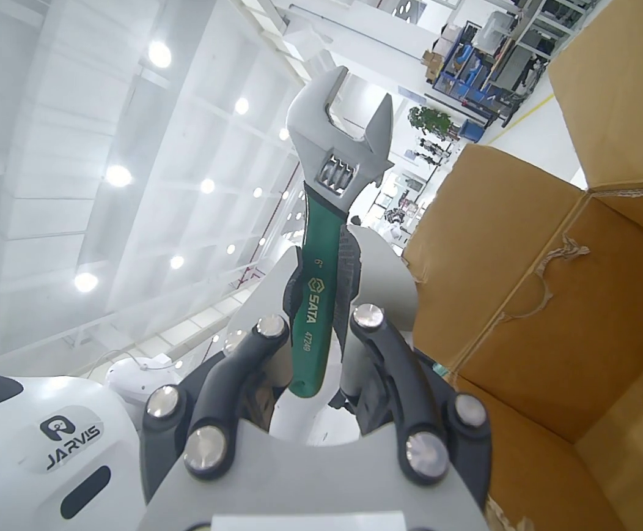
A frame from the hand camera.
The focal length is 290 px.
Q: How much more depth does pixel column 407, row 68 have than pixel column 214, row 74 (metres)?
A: 0.77m
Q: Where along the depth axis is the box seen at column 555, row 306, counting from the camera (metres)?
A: 0.28m
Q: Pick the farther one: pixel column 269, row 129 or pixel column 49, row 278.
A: Pixel column 269, row 129
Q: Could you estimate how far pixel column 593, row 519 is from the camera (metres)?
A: 0.21m
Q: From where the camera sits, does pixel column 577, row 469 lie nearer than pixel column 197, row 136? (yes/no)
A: Yes
